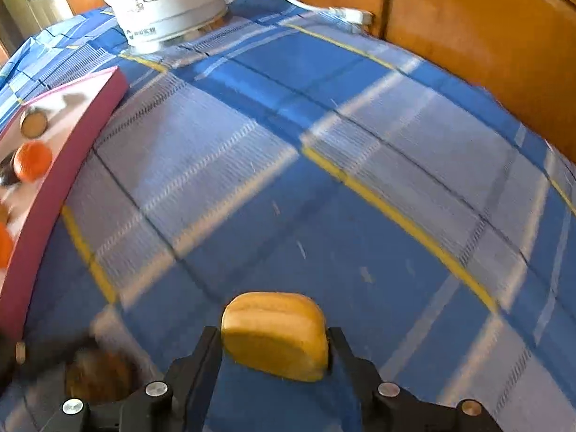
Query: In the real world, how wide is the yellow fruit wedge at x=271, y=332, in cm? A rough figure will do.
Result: Around 4 centimeters
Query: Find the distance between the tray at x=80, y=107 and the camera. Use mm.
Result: Around 241 millimeters
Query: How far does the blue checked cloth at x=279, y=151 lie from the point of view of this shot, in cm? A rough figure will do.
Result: Around 19 centimeters
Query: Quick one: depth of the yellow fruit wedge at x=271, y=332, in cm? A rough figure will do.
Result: Around 10 centimeters
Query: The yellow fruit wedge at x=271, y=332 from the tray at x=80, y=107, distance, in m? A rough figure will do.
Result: Around 0.32 meters
